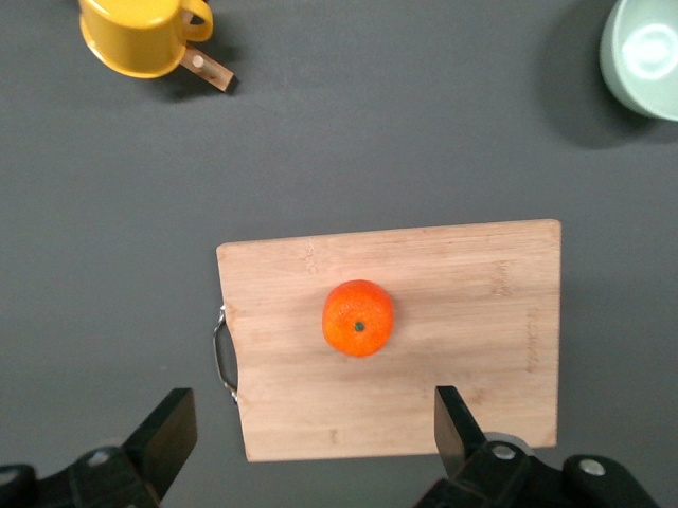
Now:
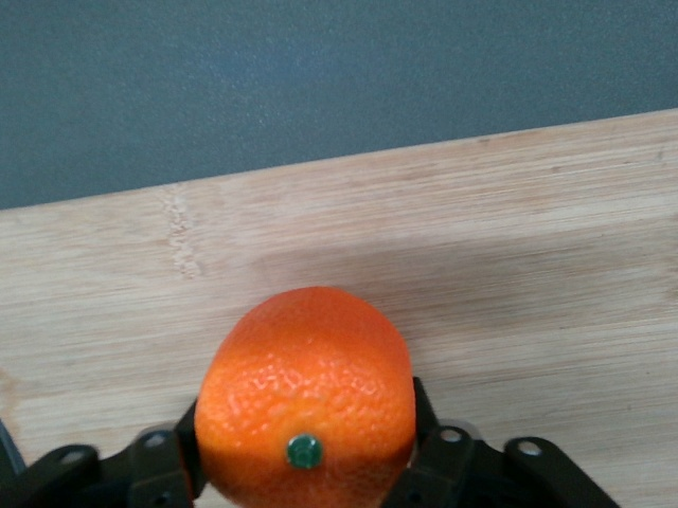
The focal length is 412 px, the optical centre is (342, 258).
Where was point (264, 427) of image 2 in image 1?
[347, 318]
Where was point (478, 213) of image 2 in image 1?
[421, 256]
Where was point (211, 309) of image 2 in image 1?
[318, 286]
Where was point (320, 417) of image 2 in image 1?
[364, 316]
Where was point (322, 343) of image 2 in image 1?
[365, 296]
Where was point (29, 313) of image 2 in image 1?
[246, 283]
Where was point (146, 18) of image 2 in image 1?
[303, 176]
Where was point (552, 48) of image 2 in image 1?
[453, 197]
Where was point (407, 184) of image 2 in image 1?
[396, 244]
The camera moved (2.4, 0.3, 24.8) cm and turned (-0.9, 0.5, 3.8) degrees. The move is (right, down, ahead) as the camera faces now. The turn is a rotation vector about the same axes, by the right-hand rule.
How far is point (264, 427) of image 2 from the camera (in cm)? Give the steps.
In image 1: (347, 318)
Lens distortion: small
With the camera's turn undone = (347, 318) rotated by (0.9, -0.5, -3.8) degrees = (347, 311)
Shift in y = 311 - 427 = -116 px
Pixels from centre = 311 - 258 = 53 px
Depth = (focal length × move down - pixels from centre × move ahead) / shift = (412 × 0.3 - 53 × 24.8) / (-116) = (123.6 - 1314.4) / (-116) = -1190.8 / (-116) = 10.3 cm
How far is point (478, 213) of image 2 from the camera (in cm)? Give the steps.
In image 1: (421, 256)
Lens distortion: small
With the camera's turn undone = (421, 256) rotated by (0.9, -0.5, -3.8) degrees = (417, 244)
Shift in x = 417 - 478 = -61 px
Pixels from centre = 417 - 342 = 75 px
Depth = (focal length × move right - pixels from centre × move ahead) / shift = (412 × 2.4 - 75 × 24.8) / (-61) = (988.8 - 1860) / (-61) = -871.2 / (-61) = 14.3 cm
